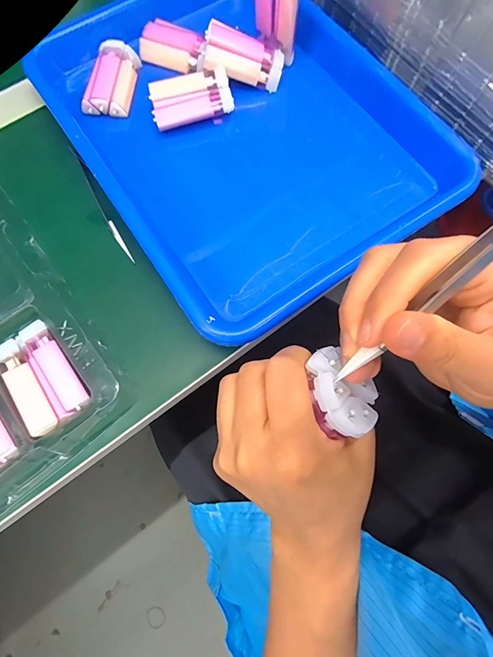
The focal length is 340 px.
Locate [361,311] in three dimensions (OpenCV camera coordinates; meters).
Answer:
(0.051, -0.007, 0.151)

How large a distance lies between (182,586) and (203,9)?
3.879 feet

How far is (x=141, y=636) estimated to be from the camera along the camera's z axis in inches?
32.86

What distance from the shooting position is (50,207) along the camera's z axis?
0.299m

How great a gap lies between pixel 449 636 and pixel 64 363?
265mm

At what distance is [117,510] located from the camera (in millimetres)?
957

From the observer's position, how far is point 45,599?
0.868m

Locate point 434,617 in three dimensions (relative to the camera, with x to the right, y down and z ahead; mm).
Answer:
(97, 150, 179)

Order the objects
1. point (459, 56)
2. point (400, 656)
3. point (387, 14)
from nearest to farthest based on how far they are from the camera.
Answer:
point (400, 656) → point (459, 56) → point (387, 14)

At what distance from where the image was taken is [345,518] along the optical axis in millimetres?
171

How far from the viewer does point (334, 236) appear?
10.59 inches

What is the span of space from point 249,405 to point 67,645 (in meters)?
1.114

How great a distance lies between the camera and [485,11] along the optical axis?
0.244 metres

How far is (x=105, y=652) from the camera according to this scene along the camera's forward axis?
852 mm

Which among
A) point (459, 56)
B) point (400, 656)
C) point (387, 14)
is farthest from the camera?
point (387, 14)

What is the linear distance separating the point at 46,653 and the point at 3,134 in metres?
1.153

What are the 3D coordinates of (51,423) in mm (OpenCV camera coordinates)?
(-125, 61, 221)

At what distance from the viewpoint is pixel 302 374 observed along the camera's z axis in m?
0.161

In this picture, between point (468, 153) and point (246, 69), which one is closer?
point (468, 153)

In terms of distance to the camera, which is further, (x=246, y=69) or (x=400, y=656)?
(x=246, y=69)

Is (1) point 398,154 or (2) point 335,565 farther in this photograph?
(1) point 398,154

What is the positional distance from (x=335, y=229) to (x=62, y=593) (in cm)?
110.3

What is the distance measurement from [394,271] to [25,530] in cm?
108.7
